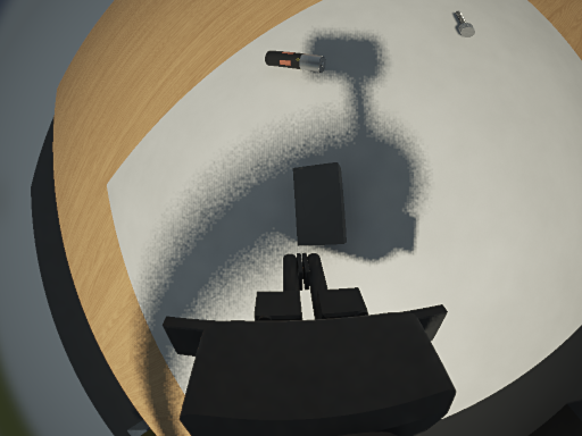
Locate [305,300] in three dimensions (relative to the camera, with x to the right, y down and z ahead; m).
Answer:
(0.010, 0.060, 0.168)

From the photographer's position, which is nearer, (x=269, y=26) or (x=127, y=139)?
(x=269, y=26)

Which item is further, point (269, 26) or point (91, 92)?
point (91, 92)

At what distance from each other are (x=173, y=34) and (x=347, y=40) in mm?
250

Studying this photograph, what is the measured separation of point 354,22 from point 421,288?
224 millimetres

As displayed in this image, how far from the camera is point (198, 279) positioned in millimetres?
202

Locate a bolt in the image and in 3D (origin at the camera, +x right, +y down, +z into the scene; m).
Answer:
(465, 27), at (0.141, -0.154, 0.115)

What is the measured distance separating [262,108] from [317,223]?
10.8 cm

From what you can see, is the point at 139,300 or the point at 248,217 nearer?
the point at 248,217

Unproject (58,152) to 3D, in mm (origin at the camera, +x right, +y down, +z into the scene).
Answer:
(-572, -161, 382)

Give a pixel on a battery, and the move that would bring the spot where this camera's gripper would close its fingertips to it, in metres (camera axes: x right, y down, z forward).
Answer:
[296, 60], offset (-0.002, -0.149, 0.023)

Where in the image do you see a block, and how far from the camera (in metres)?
(319, 204), 0.151 metres

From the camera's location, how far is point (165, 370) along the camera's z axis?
0.223 metres

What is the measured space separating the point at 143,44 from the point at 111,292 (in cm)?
38.3

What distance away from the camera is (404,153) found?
0.148 m

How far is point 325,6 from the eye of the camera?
0.168m

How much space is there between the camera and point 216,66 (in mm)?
206

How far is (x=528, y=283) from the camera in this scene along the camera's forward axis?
0.111 m

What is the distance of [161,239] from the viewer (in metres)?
0.219

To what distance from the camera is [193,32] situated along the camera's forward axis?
225 millimetres
